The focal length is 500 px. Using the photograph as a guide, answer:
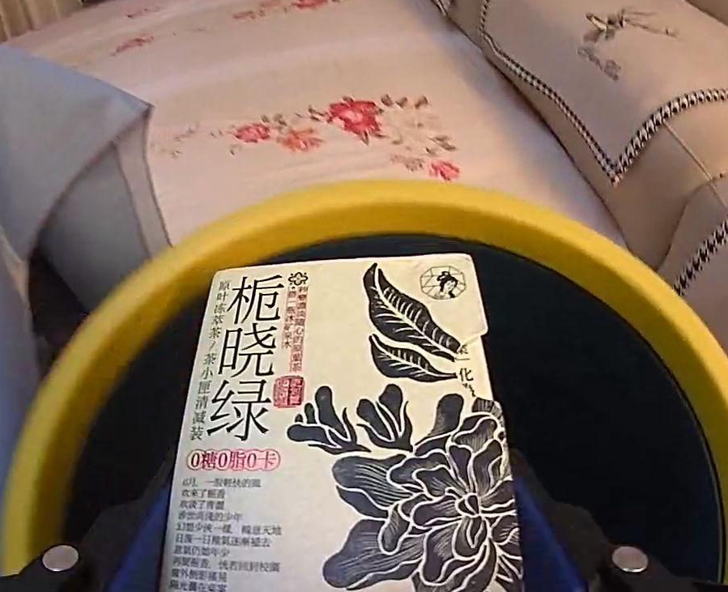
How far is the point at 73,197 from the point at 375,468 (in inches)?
11.76

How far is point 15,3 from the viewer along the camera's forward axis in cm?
170.4

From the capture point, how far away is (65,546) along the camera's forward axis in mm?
67

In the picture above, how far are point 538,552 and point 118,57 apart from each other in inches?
64.55

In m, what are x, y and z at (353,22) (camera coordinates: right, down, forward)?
(-0.023, -0.781, 1.265)

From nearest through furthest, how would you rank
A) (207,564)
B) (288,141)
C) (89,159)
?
(207,564), (89,159), (288,141)

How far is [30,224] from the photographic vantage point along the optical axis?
0.848 ft

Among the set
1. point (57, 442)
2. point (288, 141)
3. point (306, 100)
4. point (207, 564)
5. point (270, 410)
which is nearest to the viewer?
point (207, 564)

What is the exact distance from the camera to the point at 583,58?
0.716m

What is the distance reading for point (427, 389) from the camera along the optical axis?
0.106 meters

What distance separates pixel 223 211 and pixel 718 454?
82.2 cm

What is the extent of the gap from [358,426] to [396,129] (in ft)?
3.040

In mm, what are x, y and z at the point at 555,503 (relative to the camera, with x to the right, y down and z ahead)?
(38, 40, 86)

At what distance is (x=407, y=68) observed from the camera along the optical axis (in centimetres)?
109.5

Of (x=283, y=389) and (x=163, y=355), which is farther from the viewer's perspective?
(x=163, y=355)

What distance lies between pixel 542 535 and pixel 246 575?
0.183 feet

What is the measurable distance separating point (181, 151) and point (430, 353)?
3.204 feet

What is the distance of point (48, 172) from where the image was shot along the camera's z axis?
0.852 ft

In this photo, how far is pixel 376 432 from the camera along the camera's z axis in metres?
0.100

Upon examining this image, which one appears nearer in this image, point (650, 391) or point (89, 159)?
point (650, 391)

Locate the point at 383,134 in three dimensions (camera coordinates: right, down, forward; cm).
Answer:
(4.0, -31.7, 94.4)

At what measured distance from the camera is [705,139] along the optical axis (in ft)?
1.816

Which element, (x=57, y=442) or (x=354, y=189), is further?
(x=354, y=189)
